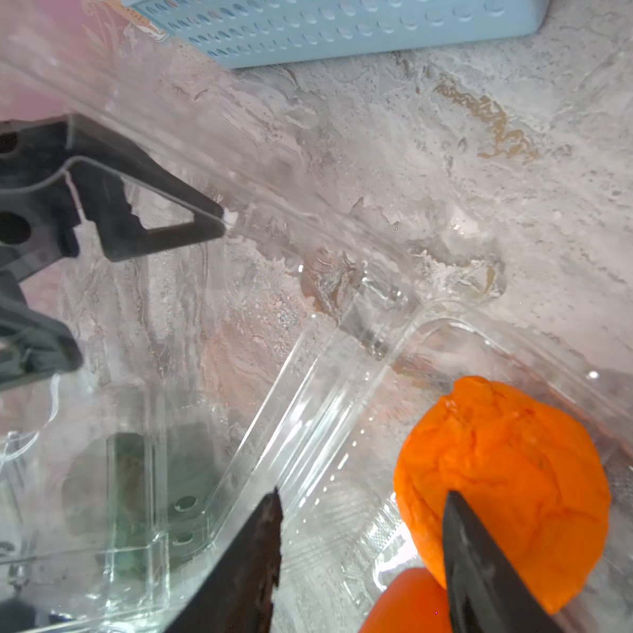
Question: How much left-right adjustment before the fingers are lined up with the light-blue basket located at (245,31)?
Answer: From here, 0.076 metres left.

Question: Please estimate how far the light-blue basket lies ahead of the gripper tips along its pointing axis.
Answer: I'd say 0.227 metres.

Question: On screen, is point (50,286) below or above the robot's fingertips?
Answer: In the photo, point (50,286) is above the robot's fingertips.

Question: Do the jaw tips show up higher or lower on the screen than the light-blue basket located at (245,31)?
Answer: The jaw tips are lower in the image.

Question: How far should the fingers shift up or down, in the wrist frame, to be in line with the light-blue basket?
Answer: Around 0.138 metres up, I think.

